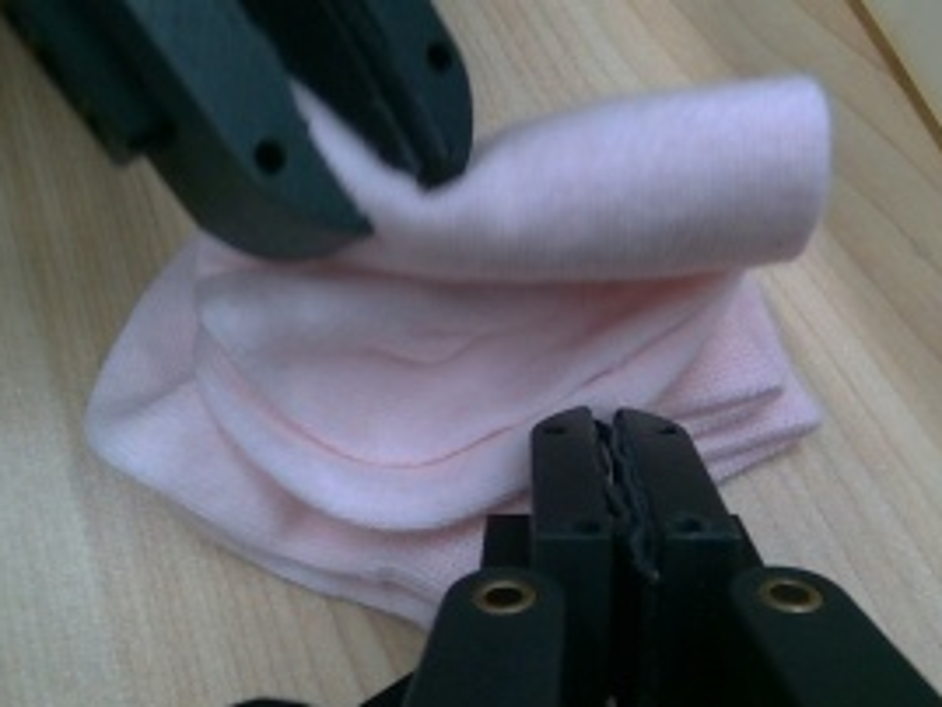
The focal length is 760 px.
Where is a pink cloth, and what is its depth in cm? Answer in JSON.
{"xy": [323, 393], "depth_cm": 9.3}
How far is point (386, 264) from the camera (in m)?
0.087
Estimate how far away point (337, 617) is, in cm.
10.5
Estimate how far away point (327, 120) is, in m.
0.085
